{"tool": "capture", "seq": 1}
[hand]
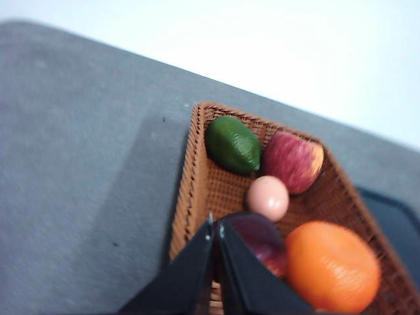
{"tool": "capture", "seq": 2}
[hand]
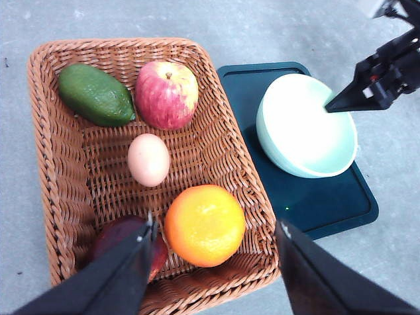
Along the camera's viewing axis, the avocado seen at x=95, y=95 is 31.4 centimeters out.
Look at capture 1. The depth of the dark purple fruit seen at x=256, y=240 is 20.8 centimeters.
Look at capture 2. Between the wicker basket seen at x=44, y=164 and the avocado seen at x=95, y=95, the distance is 8.8 centimeters.
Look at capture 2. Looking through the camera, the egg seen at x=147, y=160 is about 30.6 centimeters away.
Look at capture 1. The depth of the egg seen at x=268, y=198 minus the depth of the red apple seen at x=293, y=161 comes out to -4.7 centimeters.
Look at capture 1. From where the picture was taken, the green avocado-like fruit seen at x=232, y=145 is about 35.6 centimeters away.
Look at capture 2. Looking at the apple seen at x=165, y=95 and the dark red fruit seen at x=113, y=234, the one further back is the apple.
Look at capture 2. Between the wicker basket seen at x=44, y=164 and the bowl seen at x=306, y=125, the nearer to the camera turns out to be the wicker basket.
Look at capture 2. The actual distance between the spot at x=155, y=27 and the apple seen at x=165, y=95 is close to 20.4 centimeters.
